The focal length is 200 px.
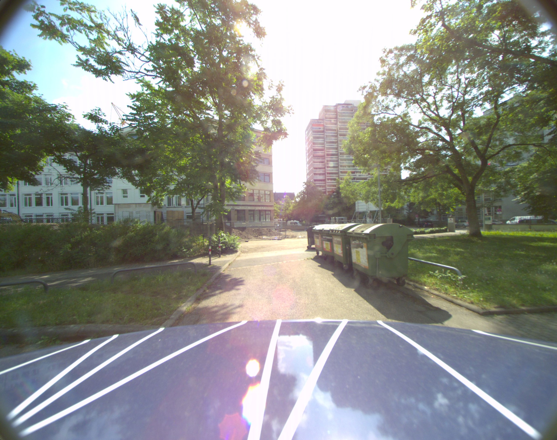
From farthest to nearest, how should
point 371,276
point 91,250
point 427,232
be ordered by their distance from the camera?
point 427,232 > point 91,250 > point 371,276

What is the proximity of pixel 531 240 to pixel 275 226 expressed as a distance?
1474 inches

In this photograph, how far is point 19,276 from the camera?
6.83 metres

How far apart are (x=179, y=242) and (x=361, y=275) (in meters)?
8.25

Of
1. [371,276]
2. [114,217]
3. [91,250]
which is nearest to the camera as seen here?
[371,276]

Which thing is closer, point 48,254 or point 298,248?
point 48,254

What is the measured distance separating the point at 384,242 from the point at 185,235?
28.0ft

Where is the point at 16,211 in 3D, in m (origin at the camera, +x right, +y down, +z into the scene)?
(-51.69, -1.99, 38.42)

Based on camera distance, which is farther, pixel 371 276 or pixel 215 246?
pixel 215 246

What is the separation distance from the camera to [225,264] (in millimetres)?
8063

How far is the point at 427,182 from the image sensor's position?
15.2 metres

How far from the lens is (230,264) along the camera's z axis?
8.18 meters

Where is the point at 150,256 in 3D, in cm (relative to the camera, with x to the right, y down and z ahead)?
(-559, 150, 848)

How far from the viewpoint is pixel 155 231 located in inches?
371

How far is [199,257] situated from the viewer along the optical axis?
31.4ft

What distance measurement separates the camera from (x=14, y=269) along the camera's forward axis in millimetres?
7133

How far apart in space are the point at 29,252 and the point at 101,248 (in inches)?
89.2

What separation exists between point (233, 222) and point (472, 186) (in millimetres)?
32940

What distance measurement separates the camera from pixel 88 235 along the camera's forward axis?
27.9 ft

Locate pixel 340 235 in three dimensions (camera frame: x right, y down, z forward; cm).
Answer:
(198, 42, 633)

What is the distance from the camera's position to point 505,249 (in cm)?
895

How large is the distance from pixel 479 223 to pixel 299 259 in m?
42.8
